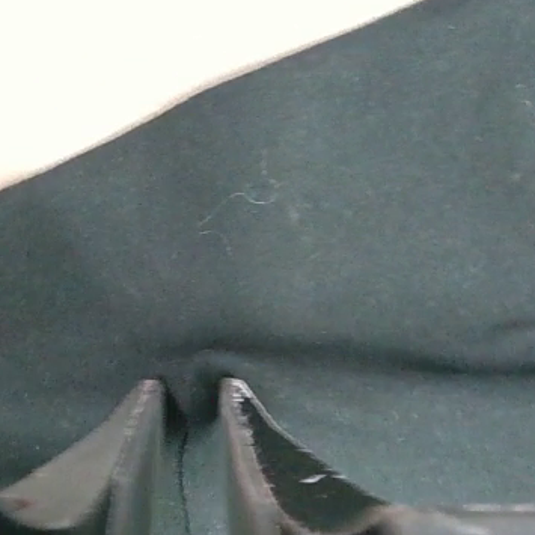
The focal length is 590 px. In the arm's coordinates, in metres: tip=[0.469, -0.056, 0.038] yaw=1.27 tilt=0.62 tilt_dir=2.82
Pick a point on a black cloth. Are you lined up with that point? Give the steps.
Black cloth: at (300, 228)
Where the gripper would land if it went straight down: (189, 384)
Error right in the picture ≈ 0.028 m
Error up in the picture ≈ 0.041 m
Picture right, in the arm's axes = (cos(yaw), sin(yaw)) = (cos(1.27), sin(1.27)) = (0.296, 0.955)
Picture up, in the arm's axes = (-sin(yaw), cos(yaw)) = (-0.955, 0.296)
Move = error right * picture right + error up * picture up = 0.028 * (0.296, 0.955) + 0.041 * (-0.955, 0.296) = (-0.031, 0.039) m
Target = tip + move = (0.469, -0.056) + (-0.031, 0.039) = (0.438, -0.017) m
Distance to move = sqrt((-0.031)^2 + 0.039^2) = 0.050 m
Lined up (within 0.02 m)? 0.050 >= 0.02, so no
